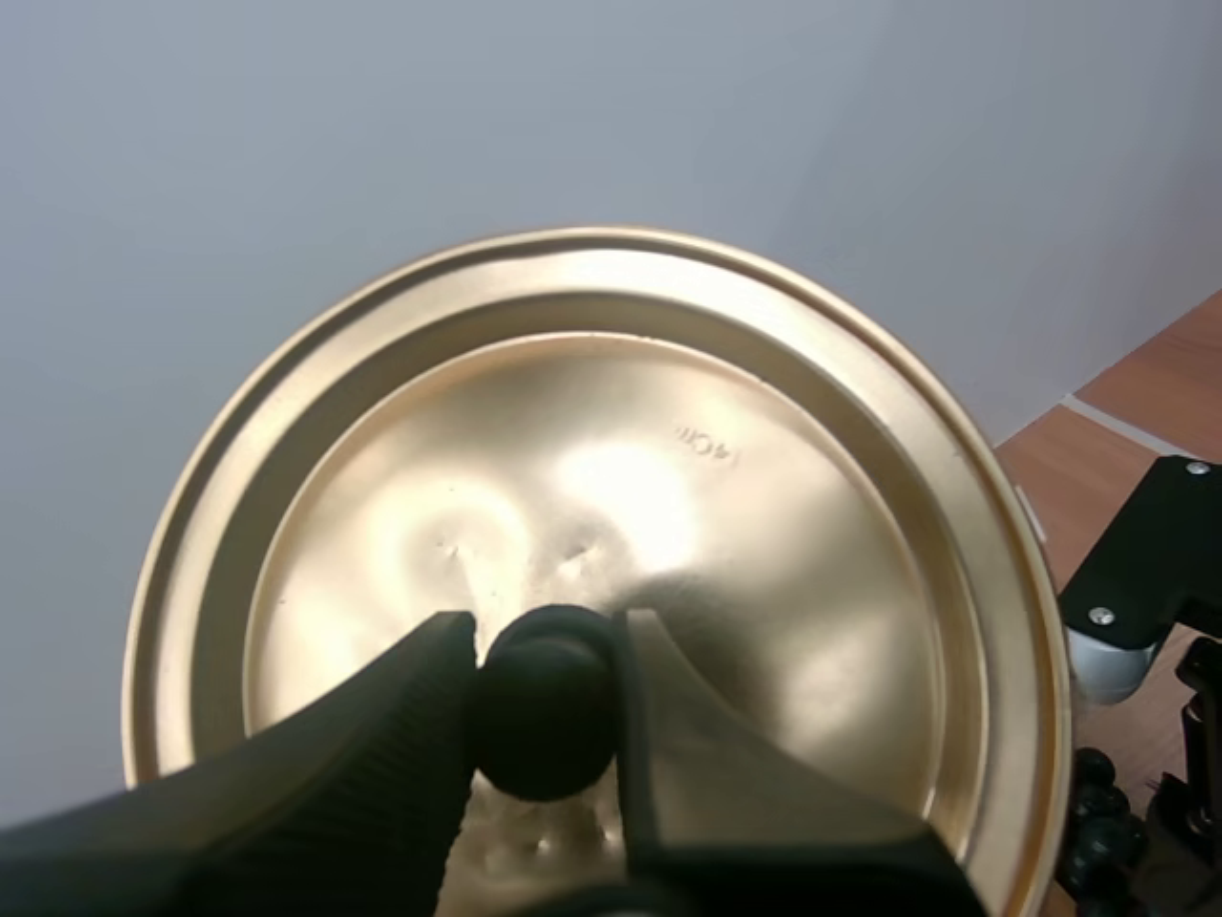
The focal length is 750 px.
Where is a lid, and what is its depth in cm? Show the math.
Position in the image: (596, 419)
Edge pixels: (184, 475), (1055, 606)
Size in pixels = sqrt((1055 - 184)^2 + (606 - 475)^2) = 881 px
Actual size: about 16.2 cm
Depth = focal length * actual size / size in pixels = 750 * 16.2 / 881 = 13.8 cm
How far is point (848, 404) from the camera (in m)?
0.135
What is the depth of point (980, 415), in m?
0.576
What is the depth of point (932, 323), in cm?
50.5
